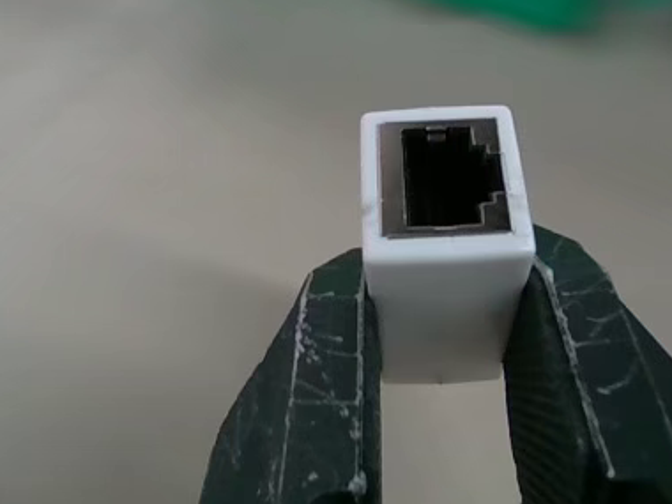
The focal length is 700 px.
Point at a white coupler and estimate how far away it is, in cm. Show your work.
Pixel: (446, 260)
Opposite edges: (362, 247), (534, 242)
Apparent size = sqrt((534 - 362)**2 + (247 - 242)**2) = 172 px
True size ~ 1.9 cm
Depth = focal length * true size / apparent size = 700 * 1.9 / 172 = 7.7 cm
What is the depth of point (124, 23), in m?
0.217
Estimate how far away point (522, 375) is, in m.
0.080
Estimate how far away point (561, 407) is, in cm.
6.5
